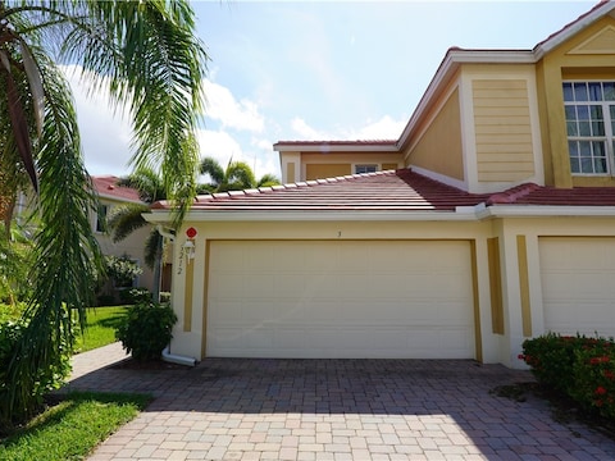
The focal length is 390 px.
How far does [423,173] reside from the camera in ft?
41.0

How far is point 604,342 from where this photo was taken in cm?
580

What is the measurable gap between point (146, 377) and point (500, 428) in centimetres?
559

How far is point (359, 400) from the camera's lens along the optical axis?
5.72 m

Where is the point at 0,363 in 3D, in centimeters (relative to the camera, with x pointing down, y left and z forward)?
(147, 341, 427)

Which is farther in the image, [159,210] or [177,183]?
[159,210]

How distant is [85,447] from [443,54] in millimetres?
10261

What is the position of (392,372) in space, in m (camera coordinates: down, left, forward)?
(2.64, -1.58, 7.25)

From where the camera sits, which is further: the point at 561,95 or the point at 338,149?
the point at 338,149

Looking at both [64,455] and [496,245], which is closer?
[64,455]

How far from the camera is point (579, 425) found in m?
4.88

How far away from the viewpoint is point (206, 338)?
27.1 ft

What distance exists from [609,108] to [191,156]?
9.99m

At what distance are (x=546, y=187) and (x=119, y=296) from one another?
20.8 metres

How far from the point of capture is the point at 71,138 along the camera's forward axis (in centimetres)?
515

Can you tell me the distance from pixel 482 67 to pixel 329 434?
8837 mm

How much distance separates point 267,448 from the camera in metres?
4.17

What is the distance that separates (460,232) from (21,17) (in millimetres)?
8400

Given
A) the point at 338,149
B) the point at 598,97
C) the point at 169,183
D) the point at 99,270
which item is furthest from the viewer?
the point at 338,149

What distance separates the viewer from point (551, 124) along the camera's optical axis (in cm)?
904

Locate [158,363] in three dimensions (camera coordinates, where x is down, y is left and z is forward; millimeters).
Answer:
(2645, 2983, 7707)

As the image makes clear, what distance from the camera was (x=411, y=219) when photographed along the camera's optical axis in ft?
26.3

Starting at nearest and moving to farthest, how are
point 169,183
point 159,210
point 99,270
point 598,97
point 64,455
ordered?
1. point 64,455
2. point 99,270
3. point 169,183
4. point 159,210
5. point 598,97
